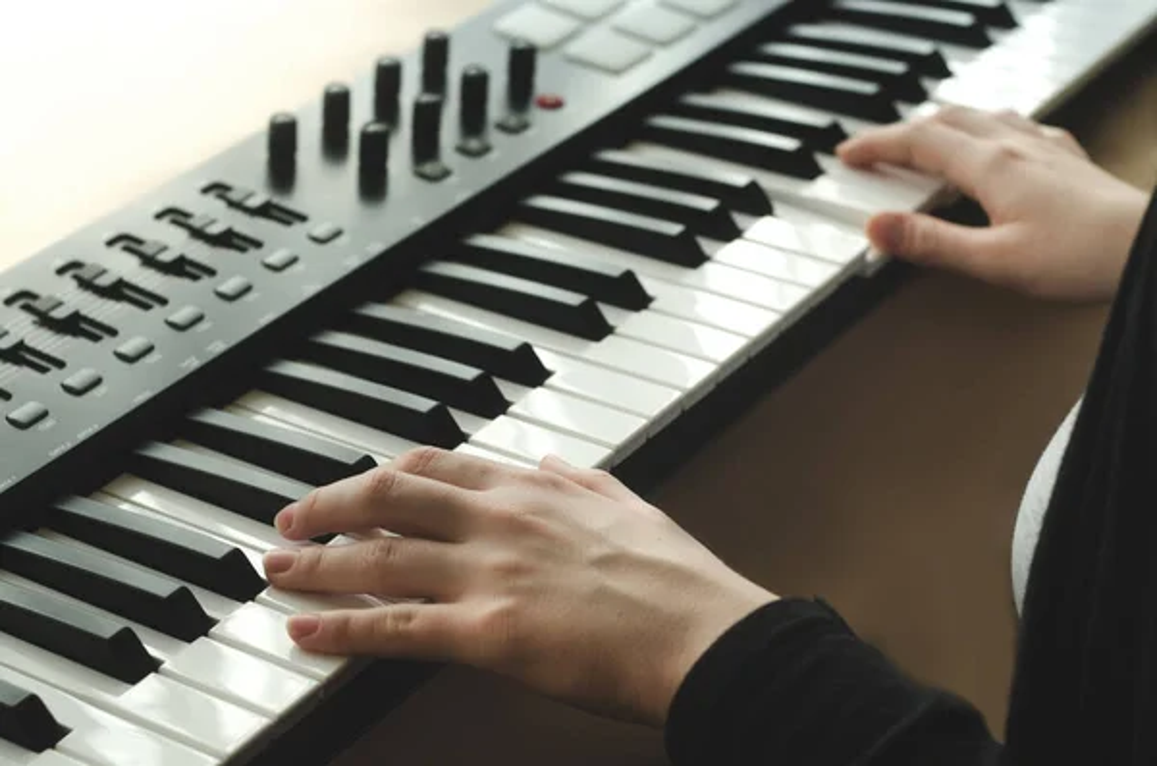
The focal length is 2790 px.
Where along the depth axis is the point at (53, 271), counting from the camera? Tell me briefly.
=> Depth: 97.6 centimeters.
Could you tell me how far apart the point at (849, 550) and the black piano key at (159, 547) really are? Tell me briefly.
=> 38.4 centimeters
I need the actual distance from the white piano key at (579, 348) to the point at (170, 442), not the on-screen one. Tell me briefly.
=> About 15.6 centimeters, straight-line.
